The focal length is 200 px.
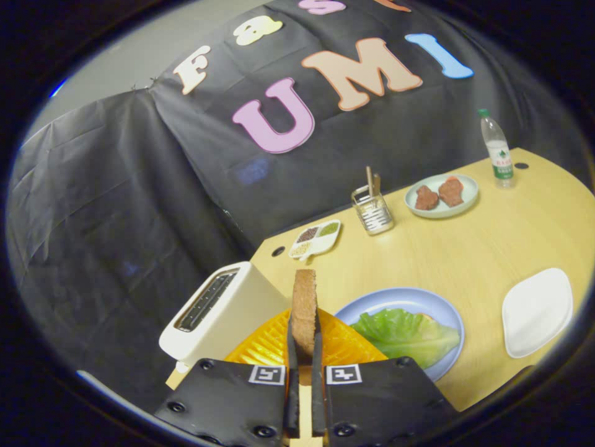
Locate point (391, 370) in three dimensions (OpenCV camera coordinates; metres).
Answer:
(0.037, 0.067, 0.053)

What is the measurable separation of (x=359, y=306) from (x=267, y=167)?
2.403ft

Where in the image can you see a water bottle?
(498, 148)

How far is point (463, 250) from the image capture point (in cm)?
27.1

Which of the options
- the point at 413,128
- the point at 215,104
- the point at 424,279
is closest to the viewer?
the point at 424,279

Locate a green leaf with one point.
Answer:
(407, 336)

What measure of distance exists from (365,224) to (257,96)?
730mm

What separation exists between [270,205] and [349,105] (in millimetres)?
586

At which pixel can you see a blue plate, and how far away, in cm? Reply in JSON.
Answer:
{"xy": [439, 307], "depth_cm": 19.7}

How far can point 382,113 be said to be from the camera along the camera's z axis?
1.946 ft

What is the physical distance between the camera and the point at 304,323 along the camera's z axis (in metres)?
0.101

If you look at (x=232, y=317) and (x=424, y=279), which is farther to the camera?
(x=424, y=279)

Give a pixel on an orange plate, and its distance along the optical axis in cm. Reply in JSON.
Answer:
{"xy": [271, 341], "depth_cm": 9.2}

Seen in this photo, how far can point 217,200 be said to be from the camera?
0.942 meters

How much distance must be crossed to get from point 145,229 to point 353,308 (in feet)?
2.574

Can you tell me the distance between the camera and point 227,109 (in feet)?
2.445

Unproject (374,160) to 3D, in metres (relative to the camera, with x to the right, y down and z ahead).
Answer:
(0.287, -0.278, 0.701)

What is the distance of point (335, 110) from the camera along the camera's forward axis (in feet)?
2.095

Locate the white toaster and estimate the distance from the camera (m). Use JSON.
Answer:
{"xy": [215, 314], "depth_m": 0.209}

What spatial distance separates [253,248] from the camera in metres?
1.021

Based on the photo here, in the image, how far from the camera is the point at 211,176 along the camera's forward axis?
89.9 cm

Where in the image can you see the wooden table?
(495, 249)

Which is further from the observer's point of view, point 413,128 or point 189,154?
point 189,154
